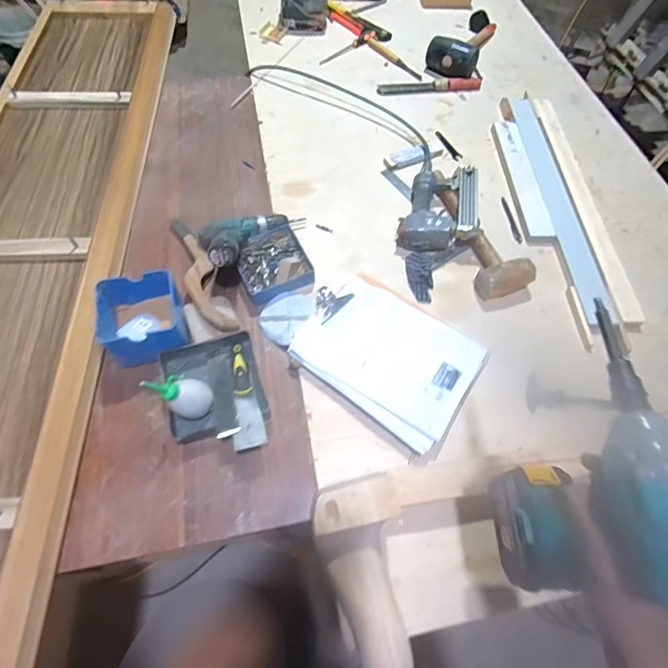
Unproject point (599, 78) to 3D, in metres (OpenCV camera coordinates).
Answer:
(1.434, -1.382, 2.188)

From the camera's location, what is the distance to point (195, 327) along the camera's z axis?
0.716 m

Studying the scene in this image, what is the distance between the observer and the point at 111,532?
59.5cm

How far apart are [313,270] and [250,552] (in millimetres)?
895

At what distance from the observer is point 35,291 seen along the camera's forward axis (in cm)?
74.5

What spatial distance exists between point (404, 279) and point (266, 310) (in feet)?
0.929

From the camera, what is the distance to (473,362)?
719 mm

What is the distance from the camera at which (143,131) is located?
966 millimetres

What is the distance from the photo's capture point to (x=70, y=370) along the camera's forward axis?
0.662 metres

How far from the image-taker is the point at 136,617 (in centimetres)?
113.3

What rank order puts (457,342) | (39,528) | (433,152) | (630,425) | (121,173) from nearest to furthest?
(630,425) < (39,528) < (457,342) < (121,173) < (433,152)

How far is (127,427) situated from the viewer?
2.198 feet

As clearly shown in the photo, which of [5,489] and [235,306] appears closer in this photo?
[5,489]

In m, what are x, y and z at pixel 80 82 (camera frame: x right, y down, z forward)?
(-0.652, -0.647, 1.041)

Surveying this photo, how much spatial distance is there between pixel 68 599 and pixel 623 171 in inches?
68.47

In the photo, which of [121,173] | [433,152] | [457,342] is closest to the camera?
[457,342]

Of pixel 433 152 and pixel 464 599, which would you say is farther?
pixel 433 152

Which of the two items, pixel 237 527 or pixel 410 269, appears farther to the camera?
pixel 410 269

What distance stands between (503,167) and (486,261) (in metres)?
0.299

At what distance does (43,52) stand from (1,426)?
1.011 meters

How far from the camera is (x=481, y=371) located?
28.82 inches

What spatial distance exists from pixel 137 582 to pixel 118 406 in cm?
77.7

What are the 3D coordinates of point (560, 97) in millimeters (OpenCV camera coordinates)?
(611, -639, 1094)
